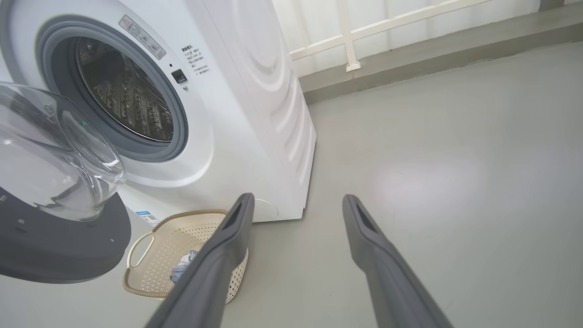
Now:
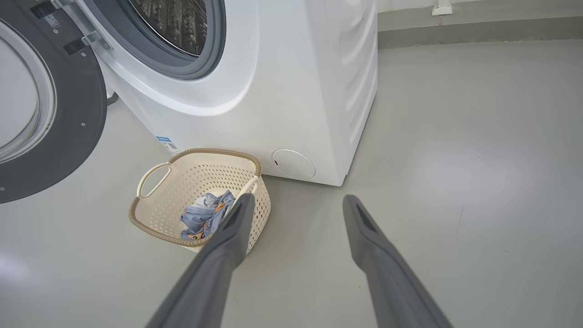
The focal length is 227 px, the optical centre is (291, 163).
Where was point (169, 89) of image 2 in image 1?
[146, 170]
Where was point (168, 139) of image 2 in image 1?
[147, 212]
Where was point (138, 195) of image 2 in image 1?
[129, 266]
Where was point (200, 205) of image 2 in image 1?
[186, 262]
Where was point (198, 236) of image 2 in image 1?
hidden
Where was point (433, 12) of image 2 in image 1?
[347, 69]
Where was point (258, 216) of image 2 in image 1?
hidden
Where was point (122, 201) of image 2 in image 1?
[107, 281]
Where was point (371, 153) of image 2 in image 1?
[321, 187]
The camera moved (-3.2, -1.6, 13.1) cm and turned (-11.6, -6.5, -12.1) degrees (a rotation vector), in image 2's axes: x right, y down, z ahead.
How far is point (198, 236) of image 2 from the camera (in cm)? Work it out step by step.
Match in image 1: hidden, so can't triangulate
Estimated depth ≈ 47.9 cm
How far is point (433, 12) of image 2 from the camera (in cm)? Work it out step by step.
Match in image 1: (347, 69)
Lens distortion: too large to triangulate
Estimated depth ≈ 85.3 cm
